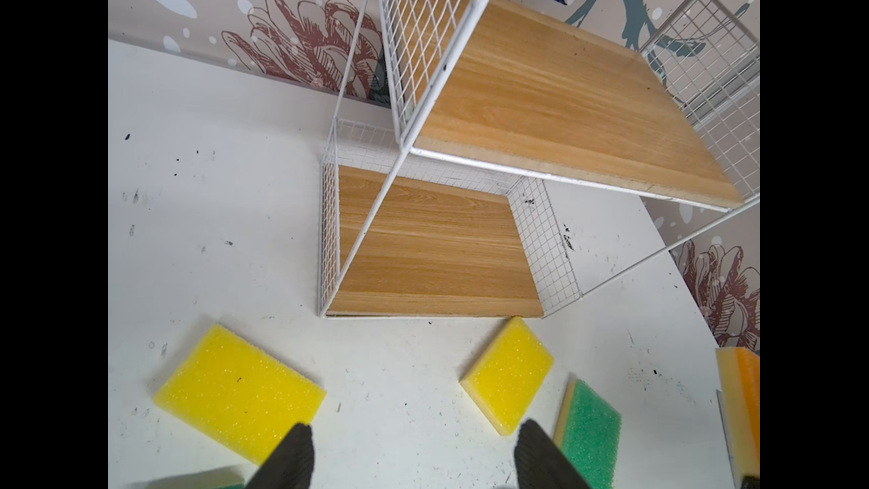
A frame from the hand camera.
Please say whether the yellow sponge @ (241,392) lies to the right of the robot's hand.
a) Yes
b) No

b)

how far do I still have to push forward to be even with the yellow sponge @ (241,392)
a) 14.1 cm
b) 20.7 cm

a)

